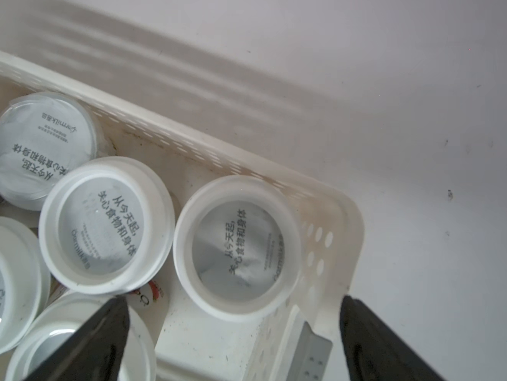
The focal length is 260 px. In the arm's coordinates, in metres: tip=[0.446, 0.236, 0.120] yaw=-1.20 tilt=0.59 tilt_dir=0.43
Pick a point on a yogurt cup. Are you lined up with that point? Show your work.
Yogurt cup: at (238, 232)
Going straight down, the gripper lands at: (234, 278)
Error right in the picture: about 0.002 m
Error up in the picture: about 0.023 m
Picture right, in the arm's axes = (cos(yaw), sin(yaw)) = (cos(-1.20), sin(-1.20)) = (0.362, -0.932)
Picture up, in the arm's axes = (-sin(yaw), cos(yaw)) = (0.932, 0.362)
Move = error right * picture right + error up * picture up = 0.002 * (0.362, -0.932) + 0.023 * (0.932, 0.362) = (0.022, 0.006) m
Goal = tip + move = (0.446, 0.236) + (0.022, 0.006) = (0.468, 0.242) m
Distance to move = sqrt(0.022^2 + 0.006^2) = 0.023 m
Lined up (within 0.02 m)? 0.023 >= 0.02, so no
